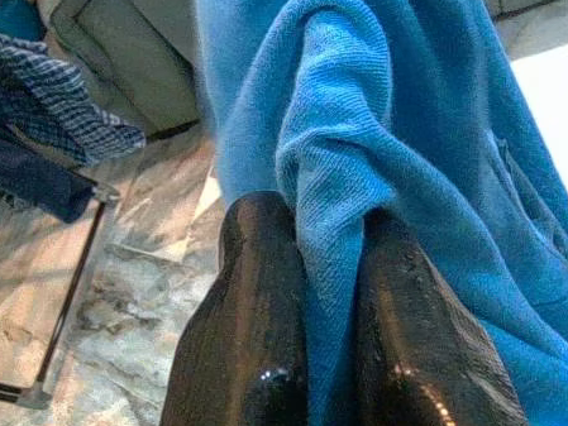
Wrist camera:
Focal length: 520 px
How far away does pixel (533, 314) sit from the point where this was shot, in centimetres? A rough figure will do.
11 centimetres, roughly.
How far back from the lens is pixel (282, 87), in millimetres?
Approximately 96 millimetres.
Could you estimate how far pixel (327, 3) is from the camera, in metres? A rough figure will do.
0.09 metres from the camera.
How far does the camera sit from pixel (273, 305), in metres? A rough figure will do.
0.06 metres, roughly.
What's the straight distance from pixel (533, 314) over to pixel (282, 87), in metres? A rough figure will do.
I get 0.07 metres.
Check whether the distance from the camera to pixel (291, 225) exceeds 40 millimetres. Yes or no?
yes
